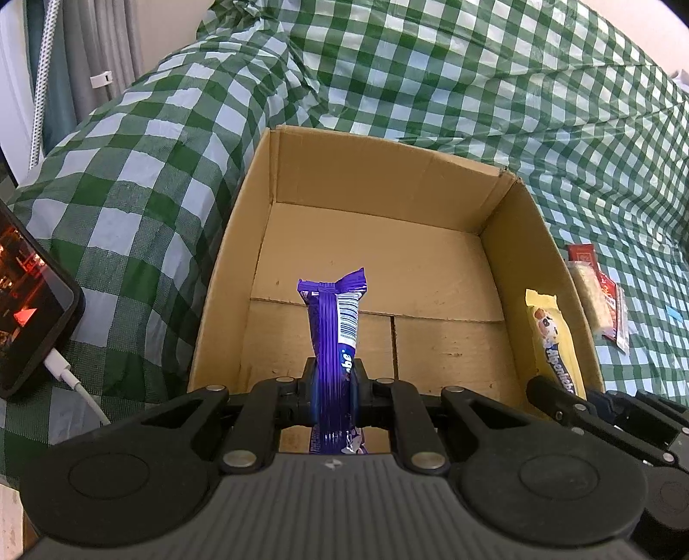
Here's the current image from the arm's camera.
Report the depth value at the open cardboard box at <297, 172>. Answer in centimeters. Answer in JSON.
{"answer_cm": 32}
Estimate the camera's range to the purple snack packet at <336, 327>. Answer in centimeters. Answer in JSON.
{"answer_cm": 15}
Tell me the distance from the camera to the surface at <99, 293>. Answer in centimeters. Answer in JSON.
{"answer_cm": 14}
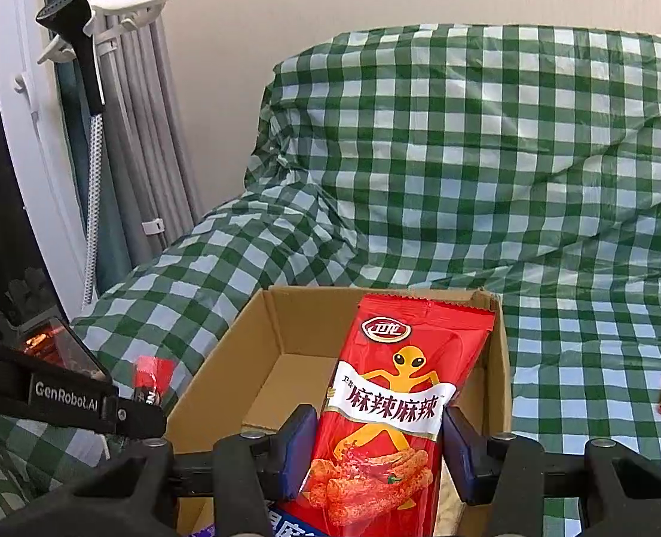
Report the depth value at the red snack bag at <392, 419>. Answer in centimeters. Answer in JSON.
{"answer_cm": 13}
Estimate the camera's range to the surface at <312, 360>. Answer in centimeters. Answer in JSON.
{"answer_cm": 56}
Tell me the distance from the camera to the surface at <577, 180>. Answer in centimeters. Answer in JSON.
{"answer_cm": 62}
